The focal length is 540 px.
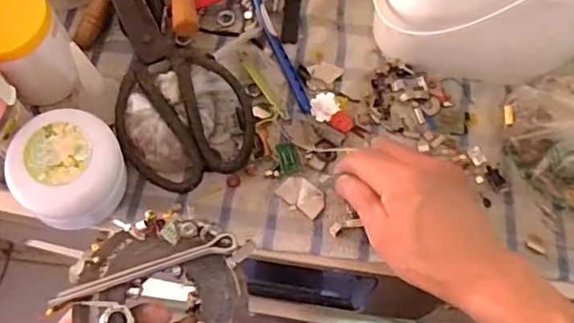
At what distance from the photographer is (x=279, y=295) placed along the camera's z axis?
54.6 cm

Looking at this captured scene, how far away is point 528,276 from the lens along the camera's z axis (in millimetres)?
365

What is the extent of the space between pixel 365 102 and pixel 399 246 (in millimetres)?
161

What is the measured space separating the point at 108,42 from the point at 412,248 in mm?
330

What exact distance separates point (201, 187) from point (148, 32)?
0.143m

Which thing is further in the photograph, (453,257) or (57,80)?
(57,80)

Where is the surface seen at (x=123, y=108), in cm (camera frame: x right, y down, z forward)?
(-13.8, -4.4, 44.3)

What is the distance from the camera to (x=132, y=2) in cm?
46.1

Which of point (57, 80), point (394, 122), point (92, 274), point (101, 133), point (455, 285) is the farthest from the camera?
point (394, 122)

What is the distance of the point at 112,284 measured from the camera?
0.309 meters

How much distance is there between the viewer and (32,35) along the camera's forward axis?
0.395 metres

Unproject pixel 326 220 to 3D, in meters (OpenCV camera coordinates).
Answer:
(0.031, 0.047, 0.453)

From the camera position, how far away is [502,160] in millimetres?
485

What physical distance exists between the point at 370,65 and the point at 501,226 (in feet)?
0.571

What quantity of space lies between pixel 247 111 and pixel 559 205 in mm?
266

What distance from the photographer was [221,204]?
0.449 metres

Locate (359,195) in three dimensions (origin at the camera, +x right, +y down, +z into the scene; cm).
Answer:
(5.2, 2.5, 40.8)

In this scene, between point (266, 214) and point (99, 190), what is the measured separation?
0.135 meters

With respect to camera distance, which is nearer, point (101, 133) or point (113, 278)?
point (113, 278)

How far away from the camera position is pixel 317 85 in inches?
19.54

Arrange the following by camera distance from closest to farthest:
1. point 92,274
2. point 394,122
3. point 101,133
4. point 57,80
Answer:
point 92,274 → point 101,133 → point 57,80 → point 394,122

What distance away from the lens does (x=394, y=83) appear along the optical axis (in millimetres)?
498

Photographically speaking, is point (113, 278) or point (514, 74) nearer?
point (113, 278)
